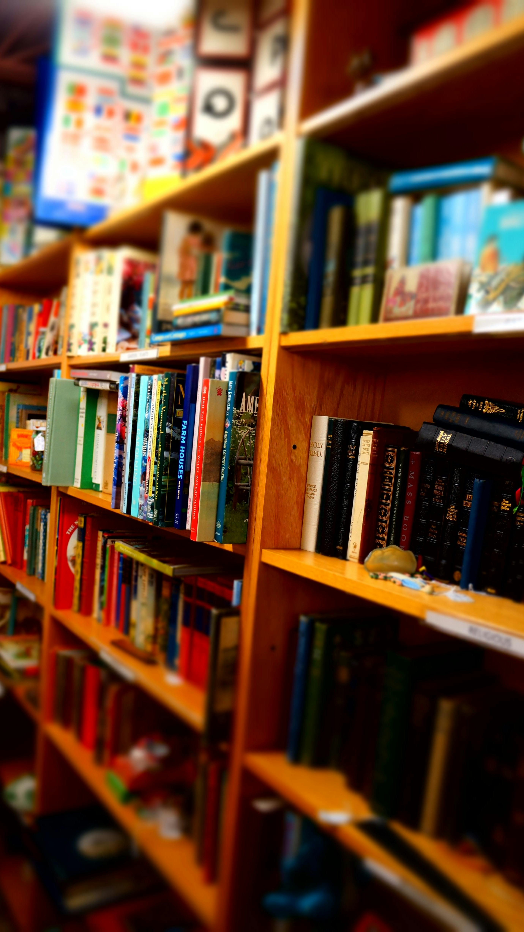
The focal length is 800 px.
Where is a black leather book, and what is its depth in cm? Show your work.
Position in the image: (469, 449)
Endpoints: (418, 435), (520, 463)
Apparent size = √((520 - 418)² + (463 - 435)²) = 106 px
True size ≈ 14.7 cm
Distance from the camera = focal length × true size / apparent size = 800 × 14.7 / 106 = 110.9 cm
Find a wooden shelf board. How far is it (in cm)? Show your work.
Position in the image: (142, 832)
Endpoints: (47, 724), (214, 912)
Apparent size = √((214 - 47)² + (912 - 724)²) = 251 px
True size ≈ 46.9 cm
Distance from the camera = focal length × true size / apparent size = 800 × 46.9 / 251 = 149.5 cm
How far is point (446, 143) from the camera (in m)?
1.206
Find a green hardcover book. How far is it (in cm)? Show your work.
Position in the image: (303, 203)
Endpoints: (281, 328), (335, 145)
Apparent size = √((335 - 281)² + (328 - 145)²) = 191 px
True size ≈ 29.1 cm
Distance from the camera = focal length × true size / apparent size = 800 × 29.1 / 191 = 121.9 cm
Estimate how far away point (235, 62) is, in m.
1.387
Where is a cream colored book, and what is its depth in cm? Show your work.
Position in the image: (313, 481)
Endpoints: (309, 552), (319, 414)
Apparent size = √((319 - 309)² + (552 - 414)²) = 138 px
True size ≈ 22.2 cm
Distance from the camera = focal length × true size / apparent size = 800 × 22.2 / 138 = 128.7 cm
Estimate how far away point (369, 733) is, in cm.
112.4
